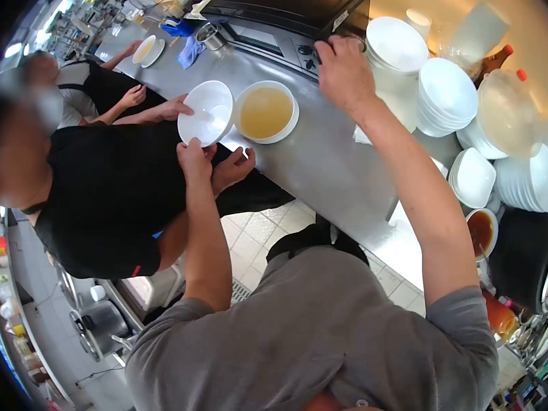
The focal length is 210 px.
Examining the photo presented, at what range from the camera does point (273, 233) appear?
167.6 cm

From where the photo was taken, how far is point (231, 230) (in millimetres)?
1771

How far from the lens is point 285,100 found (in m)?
0.53

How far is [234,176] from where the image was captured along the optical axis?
54.7 centimetres

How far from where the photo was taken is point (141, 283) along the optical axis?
1294 millimetres

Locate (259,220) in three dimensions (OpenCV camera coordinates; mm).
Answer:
(-120, 124, 1702)

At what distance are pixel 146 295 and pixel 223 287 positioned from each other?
4.378 feet

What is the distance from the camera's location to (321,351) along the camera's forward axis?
0.548 feet

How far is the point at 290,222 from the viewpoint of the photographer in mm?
1620

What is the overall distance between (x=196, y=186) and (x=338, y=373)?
0.42 metres

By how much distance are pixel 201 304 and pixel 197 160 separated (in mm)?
305

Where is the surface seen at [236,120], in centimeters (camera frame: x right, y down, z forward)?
(-11.6, -25.8, 59.7)

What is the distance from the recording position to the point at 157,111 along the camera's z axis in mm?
479

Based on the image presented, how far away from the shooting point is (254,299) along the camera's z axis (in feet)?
0.88

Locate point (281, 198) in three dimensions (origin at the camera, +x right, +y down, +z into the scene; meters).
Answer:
(0.045, -0.045, 1.363)

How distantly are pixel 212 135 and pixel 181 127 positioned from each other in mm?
89
